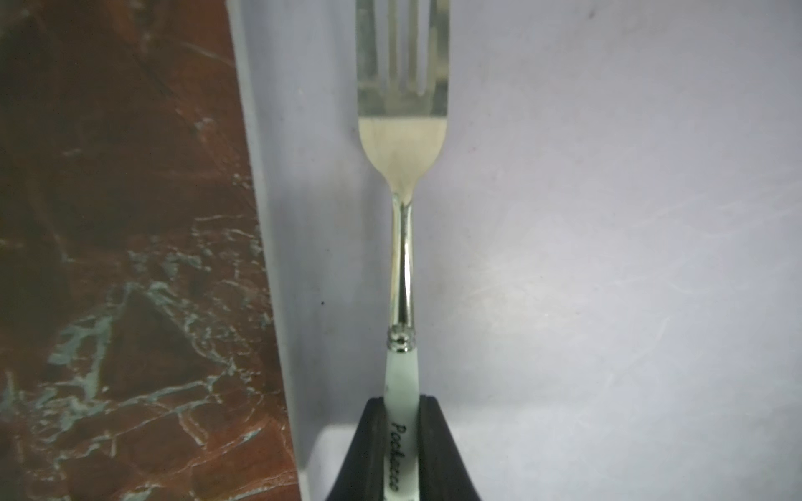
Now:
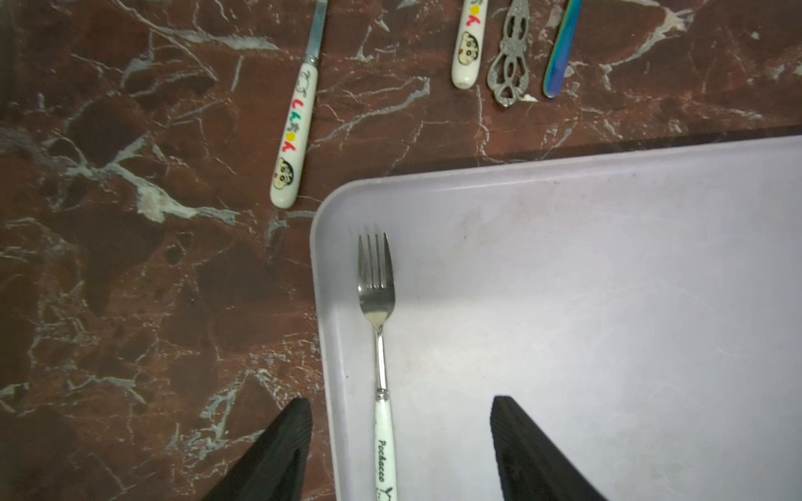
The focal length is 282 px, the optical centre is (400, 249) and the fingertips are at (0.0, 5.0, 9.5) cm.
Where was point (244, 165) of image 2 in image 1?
out of view
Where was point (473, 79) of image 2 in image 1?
out of view
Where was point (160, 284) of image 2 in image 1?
out of view
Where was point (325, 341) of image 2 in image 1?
[274, 228]
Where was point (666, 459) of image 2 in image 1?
out of view
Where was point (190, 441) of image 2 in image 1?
[39, 401]
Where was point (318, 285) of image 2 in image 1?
[252, 111]
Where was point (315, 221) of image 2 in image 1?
out of view
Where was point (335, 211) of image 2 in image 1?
out of view
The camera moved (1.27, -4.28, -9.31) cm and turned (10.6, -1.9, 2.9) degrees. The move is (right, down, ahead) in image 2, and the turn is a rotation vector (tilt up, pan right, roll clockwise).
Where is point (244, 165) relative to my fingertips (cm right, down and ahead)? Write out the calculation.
Same point in image 1: out of view, so can't triangulate
Depth by eye: about 18.3 cm
Right of the camera: about -10.1 cm
Down from the camera: about -5.1 cm
Offset = (right, down, depth) - fingertips = (-10.1, -5.1, 18.3) - (0.0, 5.0, 9.5) = (-10.1, -10.1, 8.8) cm
Between the fingers? no
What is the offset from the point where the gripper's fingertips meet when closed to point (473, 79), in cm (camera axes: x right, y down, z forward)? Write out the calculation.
Same point in image 1: out of view, so can't triangulate
Depth by eye: about 17.0 cm
Right of the camera: about 4.4 cm
Down from the camera: about -9.6 cm
Offset = (right, down, depth) - fingertips = (4.4, -9.6, 17.0) - (0.0, 5.0, 9.5) = (4.4, -14.6, 7.5) cm
Between the fingers? no
